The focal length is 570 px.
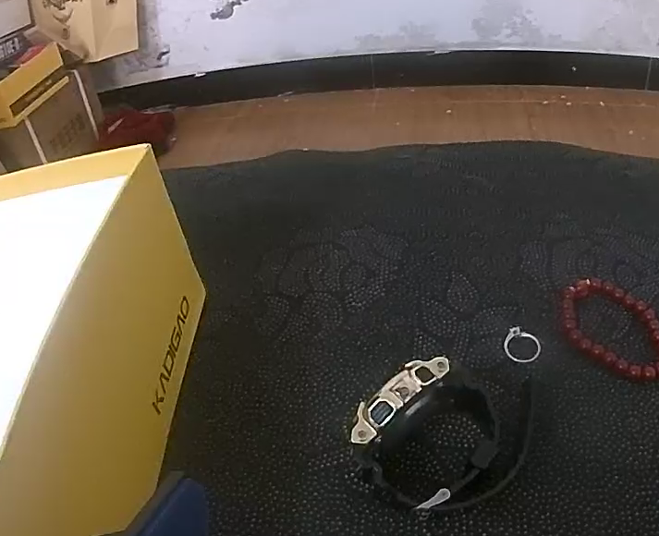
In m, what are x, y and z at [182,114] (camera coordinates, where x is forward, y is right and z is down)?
(1.660, -0.461, -0.470)

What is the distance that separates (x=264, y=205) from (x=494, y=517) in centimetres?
27.3

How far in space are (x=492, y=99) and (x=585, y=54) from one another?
1.000 feet

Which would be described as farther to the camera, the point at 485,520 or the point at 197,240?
the point at 197,240

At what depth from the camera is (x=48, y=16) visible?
53.61 inches

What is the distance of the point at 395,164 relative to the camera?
428 millimetres

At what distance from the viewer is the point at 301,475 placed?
0.247 m

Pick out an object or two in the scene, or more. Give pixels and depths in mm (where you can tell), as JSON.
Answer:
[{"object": "open yellow box", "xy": [88, 359], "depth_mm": 209}, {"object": "red bead bracelet", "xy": [616, 332]}]

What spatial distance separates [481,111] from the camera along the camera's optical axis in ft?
4.557

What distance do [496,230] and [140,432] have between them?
244mm

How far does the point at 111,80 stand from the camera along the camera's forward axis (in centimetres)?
165.8

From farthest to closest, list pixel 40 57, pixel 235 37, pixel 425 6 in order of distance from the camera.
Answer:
pixel 235 37 → pixel 425 6 → pixel 40 57

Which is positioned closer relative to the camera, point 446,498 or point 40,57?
point 446,498

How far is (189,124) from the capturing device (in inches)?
62.71

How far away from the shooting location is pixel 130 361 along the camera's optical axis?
0.801ft

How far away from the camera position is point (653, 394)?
0.793ft

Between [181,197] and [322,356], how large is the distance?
211 millimetres

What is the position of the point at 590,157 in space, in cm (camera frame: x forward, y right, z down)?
(40.4, 20.0, -9.0)
